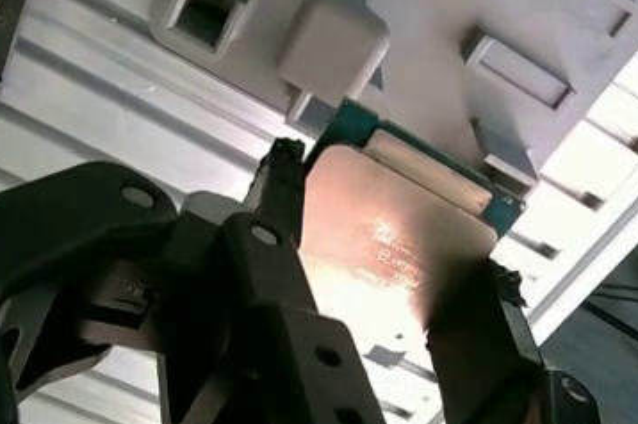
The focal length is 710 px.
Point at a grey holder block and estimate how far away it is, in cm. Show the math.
Position in the image: (335, 48)
Edge pixels: (303, 4), (388, 40)
Apparent size = sqrt((388 - 303)**2 + (40 - 4)**2) = 92 px
Physical size ~ 2.8 cm
Distance = focal length * physical size / apparent size = 710 * 2.8 / 92 = 21.6 cm
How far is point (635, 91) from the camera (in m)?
0.371
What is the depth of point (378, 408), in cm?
8.2
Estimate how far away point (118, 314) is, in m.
0.104
